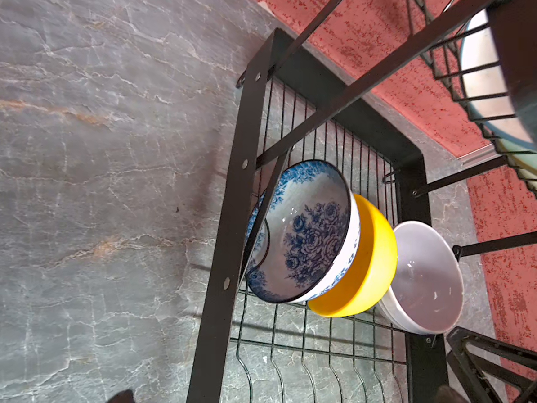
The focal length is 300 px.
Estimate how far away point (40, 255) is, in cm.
20.1
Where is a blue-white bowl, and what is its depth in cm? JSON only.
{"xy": [304, 252], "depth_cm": 29.3}
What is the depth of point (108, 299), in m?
0.219
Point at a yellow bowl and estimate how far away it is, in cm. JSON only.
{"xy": [358, 292], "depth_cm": 25.7}
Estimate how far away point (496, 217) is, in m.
0.728
